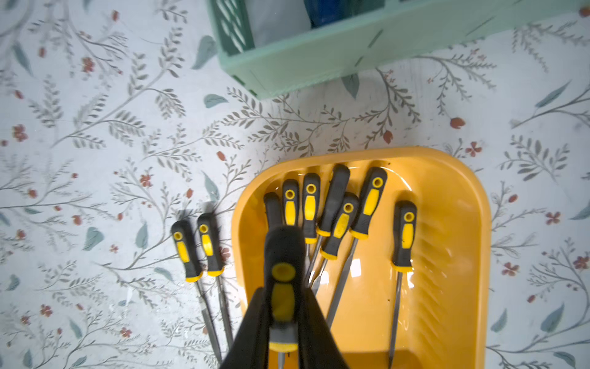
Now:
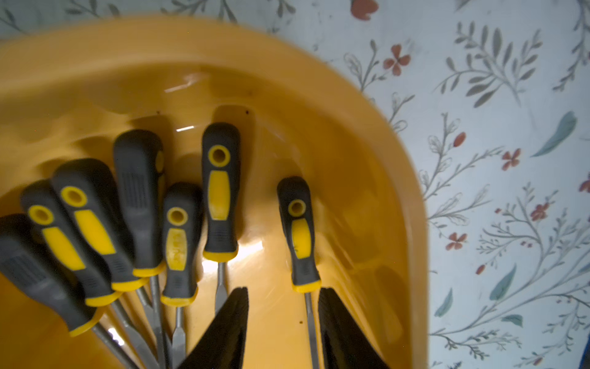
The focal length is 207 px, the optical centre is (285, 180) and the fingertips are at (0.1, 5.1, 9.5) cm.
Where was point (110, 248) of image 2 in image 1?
[312, 216]
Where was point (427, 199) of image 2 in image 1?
[491, 232]
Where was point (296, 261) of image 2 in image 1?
[400, 249]
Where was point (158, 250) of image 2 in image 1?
[332, 223]
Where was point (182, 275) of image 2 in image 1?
[337, 241]
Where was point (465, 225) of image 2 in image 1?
[517, 258]
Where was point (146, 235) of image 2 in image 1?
[331, 213]
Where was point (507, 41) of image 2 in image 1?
[544, 147]
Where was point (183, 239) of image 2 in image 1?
[346, 220]
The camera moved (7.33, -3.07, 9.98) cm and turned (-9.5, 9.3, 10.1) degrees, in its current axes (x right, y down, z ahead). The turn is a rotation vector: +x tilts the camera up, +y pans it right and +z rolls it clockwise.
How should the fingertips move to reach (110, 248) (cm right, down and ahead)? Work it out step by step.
Same point in image 1: (312, 216)
Lens distortion: small
With the camera's turn undone = (312, 216) rotated by (9.5, -9.3, -10.1) degrees = (281, 179)
Disparity in x = 281 - 110 = 171 px
Pixels from centre = 281 - 285 = -4 px
Depth = (focal length · move right - pixels from centre · move ahead) / disparity = (207 · 7.33 - (-4) · 9.98) / 171 = (1517.31 - (-39.92)) / 171 = 1557.23 / 171 = 9.1 cm
Right of the camera ≈ -7.7 cm
Down from the camera ≈ 2.8 cm
Offset = (right, down, depth) - fingertips = (-7.7, 2.8, 9.1) - (0.1, 5.1, 9.5) = (-7.8, -2.3, -0.4) cm
Would closing now pinch that exact spot? no
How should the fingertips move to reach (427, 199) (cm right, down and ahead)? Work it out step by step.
Same point in image 1: (491, 232)
Lens distortion: small, but non-square pixels can throw off triangulation
Estimated depth ≈ 12.4 cm
Right of the camera = (x - centre x) · depth / focal length = (427 - 285) · 12.4 / 207 = 8.5 cm
Down from the camera = (y - centre y) · depth / focal length = (199 - 180) · 12.4 / 207 = 1.1 cm
Offset = (right, down, depth) - fingertips = (8.5, 1.1, 12.4) - (0.1, 5.1, 9.5) = (8.4, -4.0, 2.9) cm
Would closing now pinch that exact spot? no
